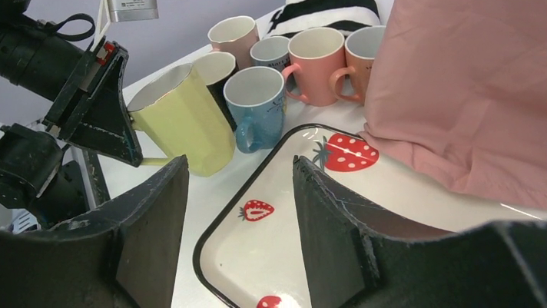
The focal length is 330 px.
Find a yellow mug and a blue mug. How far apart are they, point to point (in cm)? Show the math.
Yellow mug: at (176, 114), depth ≈ 32.2 cm
Blue mug: at (255, 92), depth ≈ 48.2 cm
Offset across the image ≈ 9.0 cm
Depth offset = 48.2 - 32.2 = 16.0 cm
Straight-line distance = sqrt(offset across the image^2 + depth offset^2) = sqrt(9.0^2 + 16.0^2) = 18.4 cm
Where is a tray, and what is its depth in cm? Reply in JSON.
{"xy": [248, 262], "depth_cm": 37.6}
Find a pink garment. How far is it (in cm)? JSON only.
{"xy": [468, 104], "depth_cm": 38.6}
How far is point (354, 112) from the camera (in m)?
0.504
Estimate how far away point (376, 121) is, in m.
0.383
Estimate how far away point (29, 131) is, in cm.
42.2
